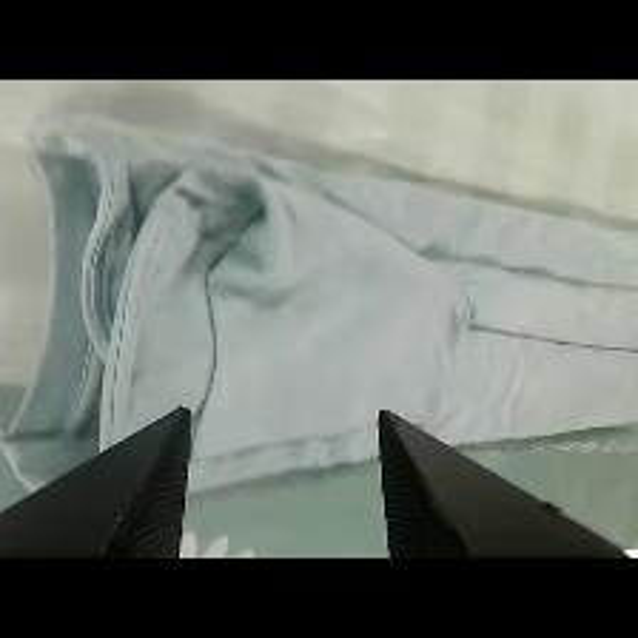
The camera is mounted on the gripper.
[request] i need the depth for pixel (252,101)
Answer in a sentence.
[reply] Measured from the camera, pixel (252,101) is 32 centimeters away.
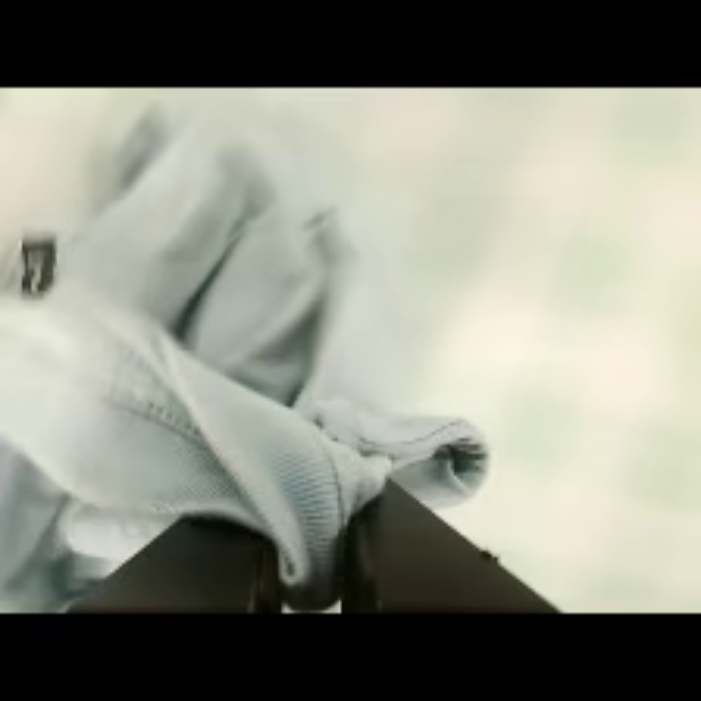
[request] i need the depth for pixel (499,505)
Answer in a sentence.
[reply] Measured from the camera, pixel (499,505) is 39 centimeters away.
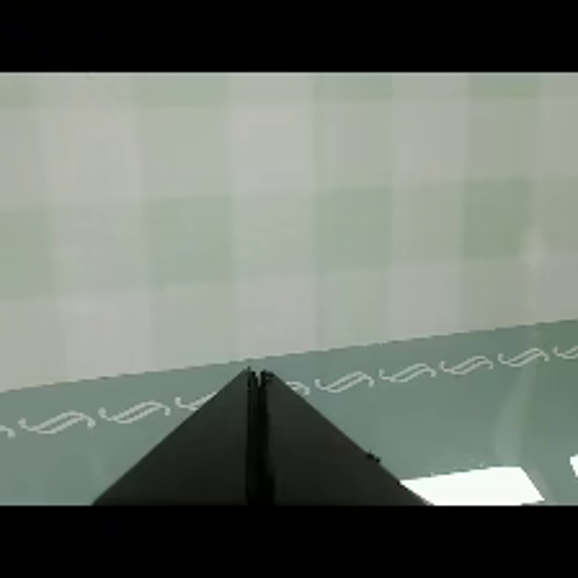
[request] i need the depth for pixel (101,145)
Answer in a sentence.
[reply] Measured from the camera, pixel (101,145) is 26 centimeters away.
